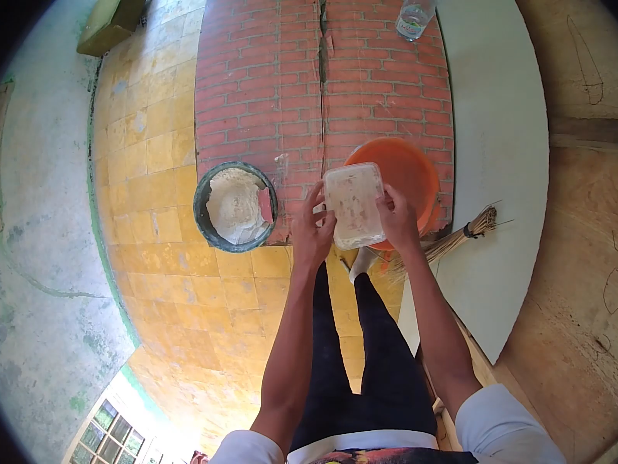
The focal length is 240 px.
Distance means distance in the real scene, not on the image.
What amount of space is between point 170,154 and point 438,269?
1358 mm

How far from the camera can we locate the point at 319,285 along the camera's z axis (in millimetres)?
874

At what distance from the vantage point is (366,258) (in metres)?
1.08

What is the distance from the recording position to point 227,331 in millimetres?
1341

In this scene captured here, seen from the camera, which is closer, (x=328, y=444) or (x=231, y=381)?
(x=328, y=444)

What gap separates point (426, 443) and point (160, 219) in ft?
4.86

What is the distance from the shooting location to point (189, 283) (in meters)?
1.25

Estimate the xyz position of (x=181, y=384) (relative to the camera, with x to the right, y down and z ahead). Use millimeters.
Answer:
(-1162, 1313, 1550)

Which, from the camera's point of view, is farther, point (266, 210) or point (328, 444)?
point (266, 210)

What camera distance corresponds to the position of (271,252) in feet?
3.95

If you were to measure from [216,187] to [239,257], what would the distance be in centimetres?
58.8

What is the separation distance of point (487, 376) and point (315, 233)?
0.59 m

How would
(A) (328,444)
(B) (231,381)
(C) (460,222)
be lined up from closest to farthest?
(A) (328,444), (C) (460,222), (B) (231,381)

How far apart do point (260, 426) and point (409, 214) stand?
45.0 cm

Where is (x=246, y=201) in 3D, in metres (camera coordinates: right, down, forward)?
(-0.183, -0.090, 0.673)

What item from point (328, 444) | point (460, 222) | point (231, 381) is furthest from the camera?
point (231, 381)

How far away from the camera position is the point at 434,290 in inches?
14.34

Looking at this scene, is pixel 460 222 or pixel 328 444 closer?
pixel 328 444

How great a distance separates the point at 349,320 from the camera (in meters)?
1.25

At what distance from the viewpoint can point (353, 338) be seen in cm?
128.8

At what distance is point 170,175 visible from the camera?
3.565ft

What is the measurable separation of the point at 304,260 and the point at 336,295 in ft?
2.87

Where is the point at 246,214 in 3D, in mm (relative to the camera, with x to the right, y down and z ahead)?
(-186, -53, 687)
